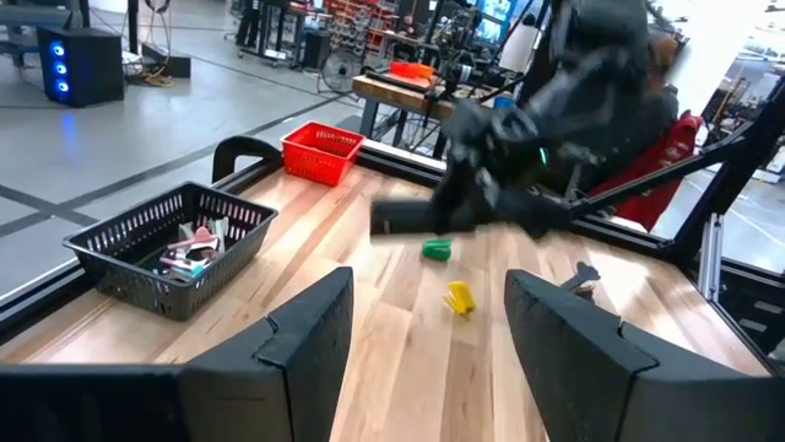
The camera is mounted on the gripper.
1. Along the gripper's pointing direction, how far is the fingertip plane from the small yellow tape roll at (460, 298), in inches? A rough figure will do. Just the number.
12
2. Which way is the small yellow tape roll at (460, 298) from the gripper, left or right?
right
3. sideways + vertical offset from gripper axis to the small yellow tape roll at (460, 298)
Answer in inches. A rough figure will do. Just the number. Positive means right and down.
[2, 7]
